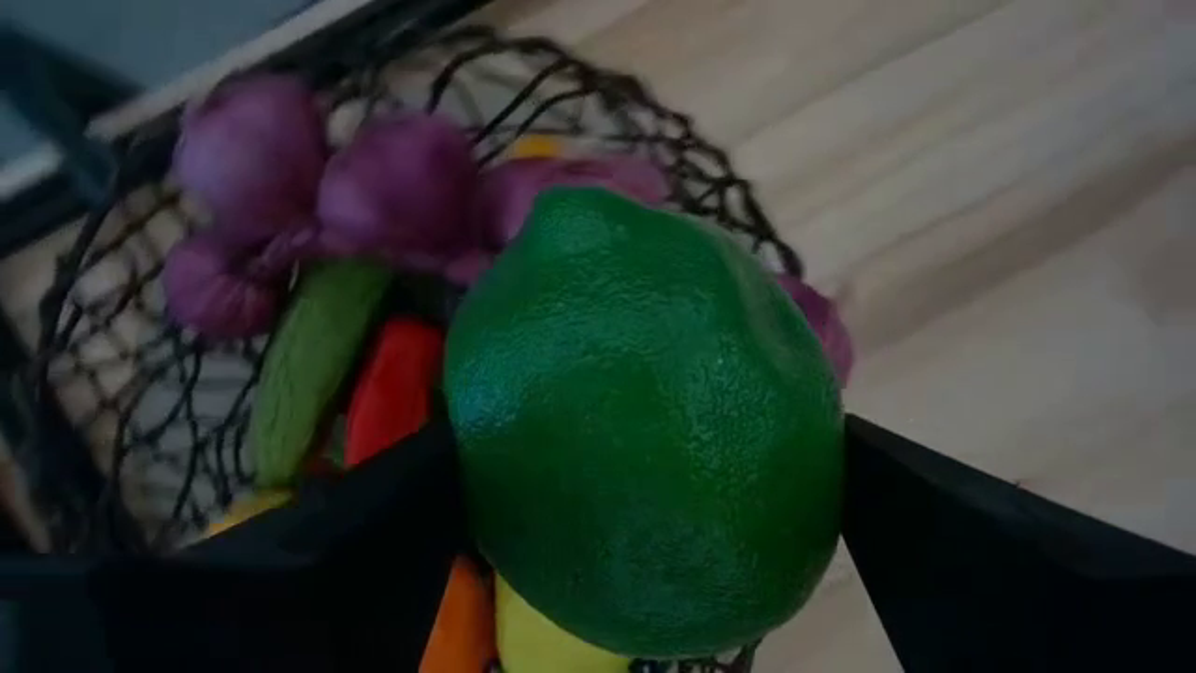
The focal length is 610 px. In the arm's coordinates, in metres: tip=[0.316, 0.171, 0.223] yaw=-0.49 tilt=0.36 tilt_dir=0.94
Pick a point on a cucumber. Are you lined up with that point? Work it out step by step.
Cucumber: pixel (322, 333)
Going straight down, the gripper lands at: (657, 447)
Gap right in the image ≈ -0.119 m
Gap up in the image ≈ 0.024 m
Image right, in the arm's axes = (cos(yaw), sin(yaw)) = (cos(-0.49), sin(-0.49)) = (0.882, -0.471)
Image up, in the arm's axes = (-sin(yaw), cos(yaw)) = (0.471, 0.882)
Move = gap right * image right + gap up * image up = -0.119 * (0.882, -0.471) + 0.024 * (0.471, 0.882) = (-0.094, 0.077) m
Target = tip + move = (0.316, 0.171) + (-0.094, 0.077) = (0.222, 0.248) m
Length of the move = sqrt((-0.094)^2 + 0.077^2) = 0.122 m
Lined up (within 0.02 m)? 0.122 >= 0.02, so no
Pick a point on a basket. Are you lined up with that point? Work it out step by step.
Basket: pixel (152, 386)
Going straight down, the gripper lands at: (657, 447)
Gap right in the image ≈ -0.240 m
Gap up in the image ≈ -0.003 m
Image right, in the arm's axes = (cos(yaw), sin(yaw)) = (cos(-0.49), sin(-0.49)) = (0.882, -0.471)
Image up, in the arm's axes = (-sin(yaw), cos(yaw)) = (0.471, 0.882)
Move = gap right * image right + gap up * image up = -0.240 * (0.882, -0.471) + (-0.003) * (0.471, 0.882) = (-0.213, 0.110) m
Target = tip + move = (0.316, 0.171) + (-0.213, 0.110) = (0.103, 0.281) m
Length of the move = sqrt((-0.213)^2 + 0.110^2) = 0.240 m
Lined up (within 0.02 m)? 0.240 >= 0.02, so no
